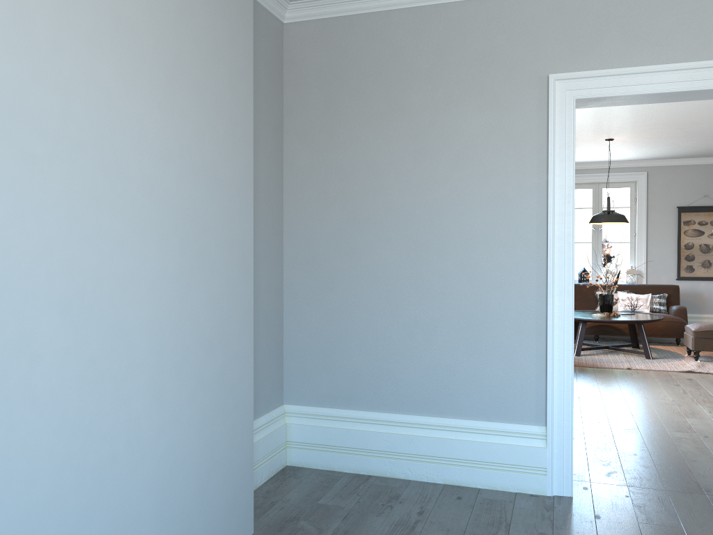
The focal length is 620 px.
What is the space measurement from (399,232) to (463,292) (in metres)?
0.49

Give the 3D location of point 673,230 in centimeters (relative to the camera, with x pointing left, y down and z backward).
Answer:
(-491, -52, -957)

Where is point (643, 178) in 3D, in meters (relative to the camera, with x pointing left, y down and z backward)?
(-4.49, -1.33, -9.68)

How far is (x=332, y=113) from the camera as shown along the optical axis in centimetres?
363

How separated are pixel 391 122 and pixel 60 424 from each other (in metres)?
2.42

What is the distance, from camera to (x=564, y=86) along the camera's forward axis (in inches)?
126

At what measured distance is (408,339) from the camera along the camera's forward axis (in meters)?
3.50

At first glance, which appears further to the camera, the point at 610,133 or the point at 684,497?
the point at 610,133

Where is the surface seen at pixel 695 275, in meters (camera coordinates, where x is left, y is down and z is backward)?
(-5.18, 0.18, -9.45)

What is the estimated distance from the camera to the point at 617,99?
10.5 feet

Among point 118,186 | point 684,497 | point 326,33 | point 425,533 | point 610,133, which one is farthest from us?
point 610,133

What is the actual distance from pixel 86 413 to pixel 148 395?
0.29 metres

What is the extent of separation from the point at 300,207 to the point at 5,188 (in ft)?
7.33

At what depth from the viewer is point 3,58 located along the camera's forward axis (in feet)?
5.02

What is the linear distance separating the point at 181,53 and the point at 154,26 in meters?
0.16

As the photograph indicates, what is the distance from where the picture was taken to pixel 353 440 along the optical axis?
3567 mm

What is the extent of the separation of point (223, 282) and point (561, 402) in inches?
73.9

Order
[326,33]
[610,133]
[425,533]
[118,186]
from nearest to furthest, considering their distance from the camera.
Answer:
[118,186] < [425,533] < [326,33] < [610,133]

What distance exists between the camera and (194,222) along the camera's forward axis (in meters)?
2.33

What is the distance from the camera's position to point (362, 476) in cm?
352

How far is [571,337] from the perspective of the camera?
10.6ft

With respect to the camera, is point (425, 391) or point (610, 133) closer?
point (425, 391)

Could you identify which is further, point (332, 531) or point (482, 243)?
point (482, 243)
